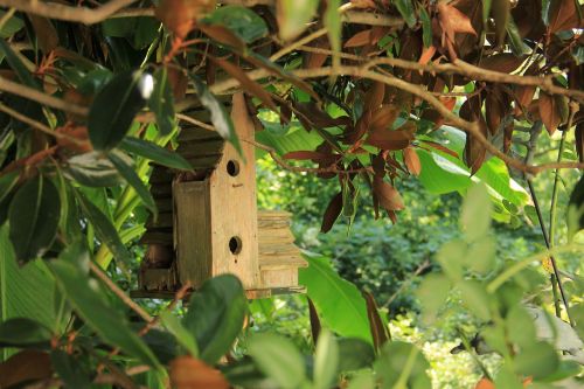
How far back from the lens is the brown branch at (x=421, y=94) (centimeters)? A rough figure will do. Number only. 227
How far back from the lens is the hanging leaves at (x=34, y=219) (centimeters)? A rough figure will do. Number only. 188
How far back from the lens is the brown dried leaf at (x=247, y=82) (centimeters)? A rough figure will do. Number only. 179
